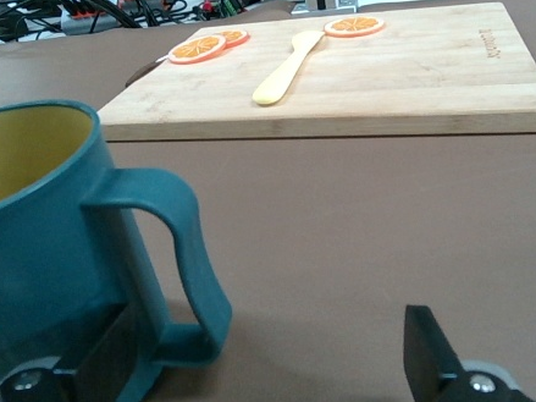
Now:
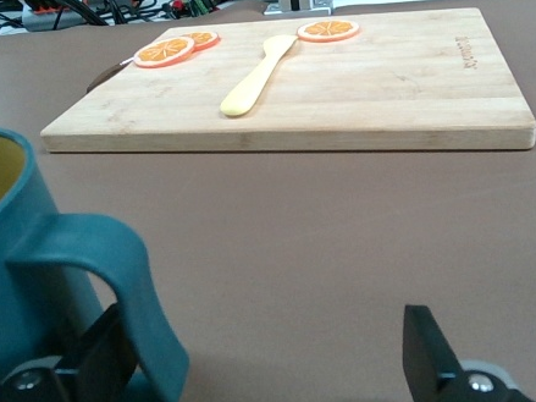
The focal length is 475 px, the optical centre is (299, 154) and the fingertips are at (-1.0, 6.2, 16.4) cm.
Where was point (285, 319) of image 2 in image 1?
[317, 283]
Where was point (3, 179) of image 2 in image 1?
[71, 141]
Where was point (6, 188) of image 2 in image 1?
[75, 147]
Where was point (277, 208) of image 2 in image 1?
[308, 187]
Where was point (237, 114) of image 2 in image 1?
[268, 103]
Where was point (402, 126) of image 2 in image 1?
[426, 111]
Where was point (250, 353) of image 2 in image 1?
[286, 312]
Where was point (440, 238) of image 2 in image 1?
[463, 213]
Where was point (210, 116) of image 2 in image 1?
[243, 105]
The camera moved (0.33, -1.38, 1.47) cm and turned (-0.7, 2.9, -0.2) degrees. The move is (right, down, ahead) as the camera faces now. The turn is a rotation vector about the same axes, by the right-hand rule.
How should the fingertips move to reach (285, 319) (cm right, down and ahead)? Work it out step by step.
Match in image 1: (317, 283)
Lens distortion: small
With the camera's turn undone = (317, 283) rotated by (0.7, -2.9, 0.2) degrees = (292, 277)
Parallax in y = 277 − 319 = -42 px
Pixels from centre = 277 − 154 = 123 px
Depth = (focal length × move down − pixels from centre × move ahead) ÷ parallax = (475 × (-1.38) − 123 × 1.47) ÷ (-42) = (-655.5 − 180.81) ÷ (-42) = -836.31 ÷ (-42) = 19.9 cm
Right of the camera = (x − centre x) × depth ÷ focal length = (285 − 299) × 19.9 ÷ 475 = -0.6 cm
Down from the camera = (y − centre y) × depth ÷ focal length = (319 − 154) × 19.9 ÷ 475 = 6.9 cm
Offset = (right, down, depth) − fingertips = (-0.6, 6.9, 19.9) − (-1.0, 6.2, 16.4) = (0.4, 0.7, 3.5) cm
Is that point where the fingertips would close? no
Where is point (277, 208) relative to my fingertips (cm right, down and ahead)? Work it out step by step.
Match in image 1: (308, 187)
Lens distortion: small
With the camera's turn undone = (308, 187) rotated by (0.7, -2.9, 0.2) degrees = (284, 181)
Parallax in y = 181 − 208 = -27 px
Pixels from centre = 181 − 154 = 27 px
Depth = (focal length × move down − pixels from centre × move ahead) ÷ parallax = (475 × (-1.38) − 27 × 1.47) ÷ (-27) = (-655.5 − 39.69) ÷ (-27) = -695.19 ÷ (-27) = 25.7 cm
Right of the camera = (x − centre x) × depth ÷ focal length = (277 − 299) × 25.7 ÷ 475 = -1.2 cm
Down from the camera = (y − centre y) × depth ÷ focal length = (208 − 154) × 25.7 ÷ 475 = 2.9 cm
Offset = (right, down, depth) − fingertips = (-1.2, 2.9, 25.7) − (-1.0, 6.2, 16.4) = (-0.2, -3.3, 9.3) cm
Is that point where the fingertips would close? no
